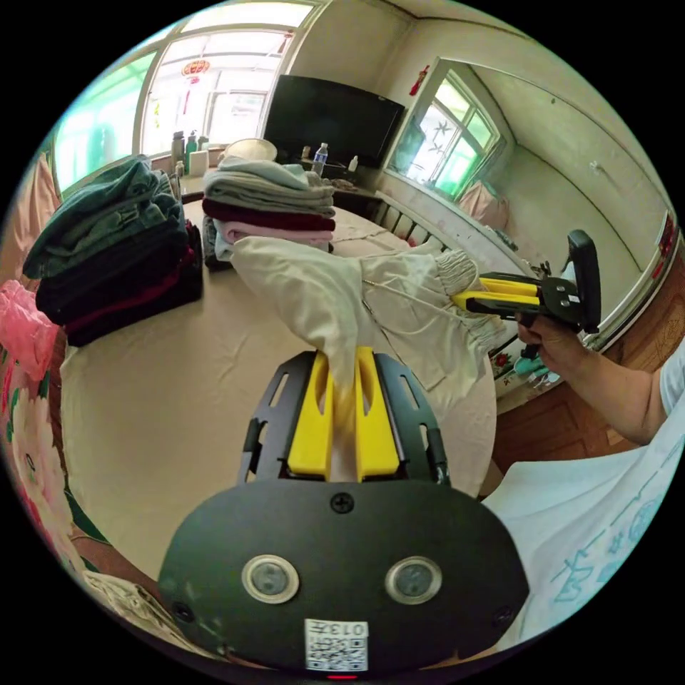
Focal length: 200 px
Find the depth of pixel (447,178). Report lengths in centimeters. Estimated at 228 centimeters.
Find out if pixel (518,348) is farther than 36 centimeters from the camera yes
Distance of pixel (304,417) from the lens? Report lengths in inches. That's 3 inches.
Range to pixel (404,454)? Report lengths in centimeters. The camera is 6 centimeters from pixel (404,454).
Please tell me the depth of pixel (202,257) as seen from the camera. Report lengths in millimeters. Looks like 378 millimeters.
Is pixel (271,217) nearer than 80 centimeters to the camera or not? yes
